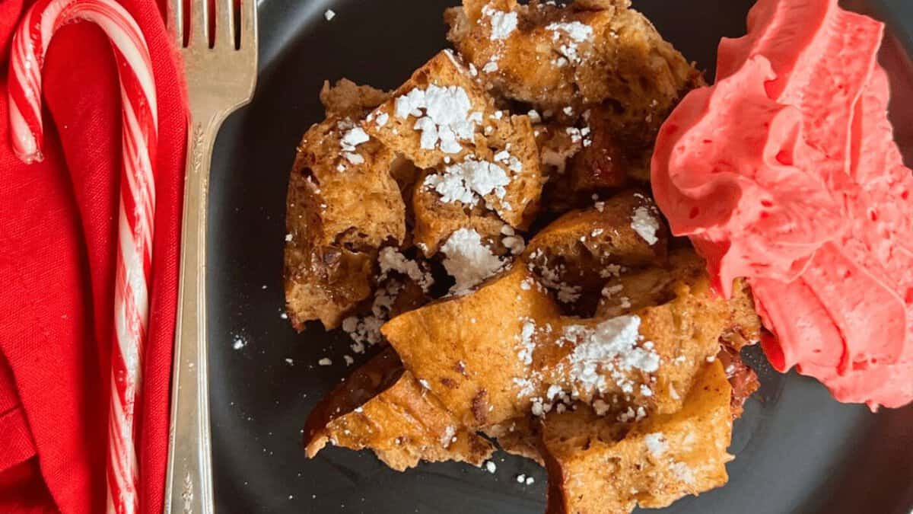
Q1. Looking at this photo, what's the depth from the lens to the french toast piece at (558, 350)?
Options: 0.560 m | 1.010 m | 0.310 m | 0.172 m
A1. 0.310 m

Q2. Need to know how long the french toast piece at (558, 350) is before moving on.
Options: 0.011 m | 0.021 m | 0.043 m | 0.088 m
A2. 0.088 m

